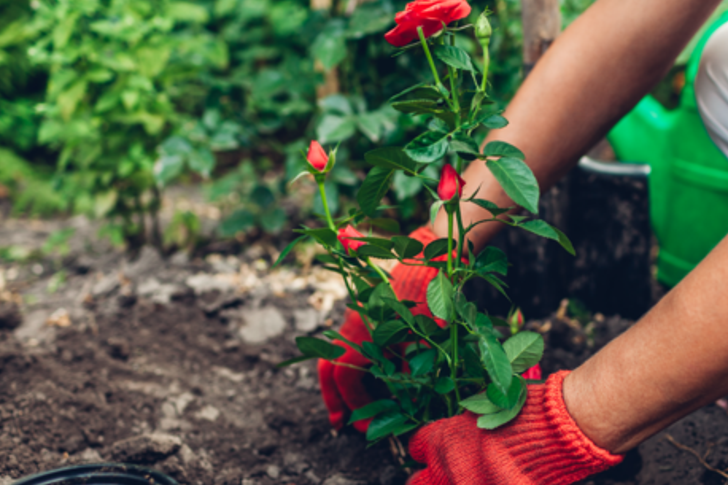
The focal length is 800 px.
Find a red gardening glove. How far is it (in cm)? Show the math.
Pixel: (350, 379)
Opposite edges: (329, 422), (441, 256)
Apparent size = sqrt((441 - 329)**2 + (422 - 256)**2) = 200 px
Physical size ~ 19.5 cm
Distance = focal length * physical size / apparent size = 800 * 19.5 / 200 = 78.0 cm
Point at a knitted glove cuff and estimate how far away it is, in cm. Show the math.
Pixel: (555, 441)
Opposite edges: (530, 388), (577, 481)
Apparent size = sqrt((577 - 530)**2 + (481 - 388)**2) = 104 px
Physical size ~ 8.2 cm
Distance = focal length * physical size / apparent size = 800 * 8.2 / 104 = 63.1 cm
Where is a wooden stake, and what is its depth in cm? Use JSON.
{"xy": [321, 5], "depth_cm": 118.8}
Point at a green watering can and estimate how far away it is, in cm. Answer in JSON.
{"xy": [706, 170], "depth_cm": 99.0}
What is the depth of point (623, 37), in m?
0.742
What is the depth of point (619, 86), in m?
0.769
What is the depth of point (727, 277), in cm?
56.2
